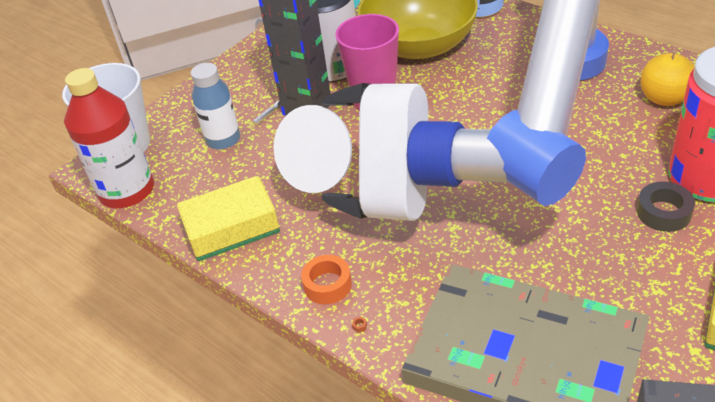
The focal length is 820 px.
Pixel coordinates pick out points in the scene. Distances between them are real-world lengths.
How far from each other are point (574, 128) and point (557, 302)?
0.278 m

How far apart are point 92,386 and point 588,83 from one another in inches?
42.61

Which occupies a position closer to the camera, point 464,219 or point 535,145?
point 535,145

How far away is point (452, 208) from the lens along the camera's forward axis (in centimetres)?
88.0

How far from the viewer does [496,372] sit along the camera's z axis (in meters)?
0.704

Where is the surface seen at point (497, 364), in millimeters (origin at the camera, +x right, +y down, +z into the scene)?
(121, 141, 709)

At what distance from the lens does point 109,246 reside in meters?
1.823

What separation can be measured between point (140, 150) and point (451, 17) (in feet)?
1.517

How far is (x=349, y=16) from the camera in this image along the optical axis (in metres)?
1.010

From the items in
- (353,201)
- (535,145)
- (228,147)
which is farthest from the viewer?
(228,147)

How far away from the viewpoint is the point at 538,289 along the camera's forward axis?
0.762 metres

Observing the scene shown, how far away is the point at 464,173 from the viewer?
757 mm

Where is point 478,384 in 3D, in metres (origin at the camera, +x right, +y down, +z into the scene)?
(0.103, 0.156, 0.697)

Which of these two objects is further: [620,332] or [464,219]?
[464,219]

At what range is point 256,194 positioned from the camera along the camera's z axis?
2.867ft

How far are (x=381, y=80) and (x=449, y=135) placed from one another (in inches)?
9.33

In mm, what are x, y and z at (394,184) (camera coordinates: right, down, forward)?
(35, -15, 777)

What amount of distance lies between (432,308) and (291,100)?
1.177ft

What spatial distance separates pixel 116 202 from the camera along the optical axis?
3.039 feet

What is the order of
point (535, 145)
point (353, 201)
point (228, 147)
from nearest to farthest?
point (535, 145) → point (353, 201) → point (228, 147)

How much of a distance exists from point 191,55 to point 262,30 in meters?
1.147

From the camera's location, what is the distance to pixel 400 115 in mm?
767
